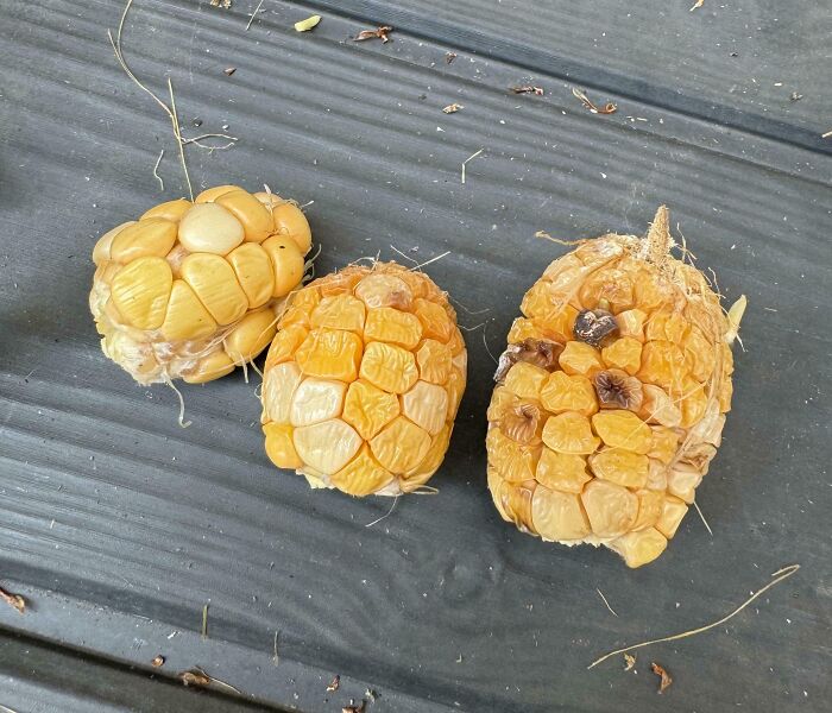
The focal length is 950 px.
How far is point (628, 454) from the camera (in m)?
0.14
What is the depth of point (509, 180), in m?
0.19
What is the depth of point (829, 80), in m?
0.20
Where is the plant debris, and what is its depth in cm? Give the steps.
Location: (707, 626)
Opposite edges: (586, 667), (798, 569)
Span in the image = sqrt((798 - 586)^2 + (667 - 569)^2) = 234 px
True span: about 4.4 cm
Depth = focal length * true span / span in the image = 950 * 4.4 / 234 = 17.9 cm
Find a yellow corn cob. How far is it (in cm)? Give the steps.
Location: (611, 396)
Opposite edges: (575, 542), (661, 210)
Span in the image = sqrt((661 - 575)^2 + (542 - 210)^2) = 343 px
True span: about 5.4 cm
Depth = focal length * true span / span in the image = 950 * 5.4 / 343 = 15.0 cm
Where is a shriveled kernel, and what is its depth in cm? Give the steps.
Location: (215, 286)
Opposite edges: (190, 254), (239, 317)
Span in the image = sqrt((239 - 190)^2 + (317 - 254)^2) = 80 px
True span: about 1.3 cm
Depth = focal length * true span / span in the image = 950 * 1.3 / 80 = 15.4 cm
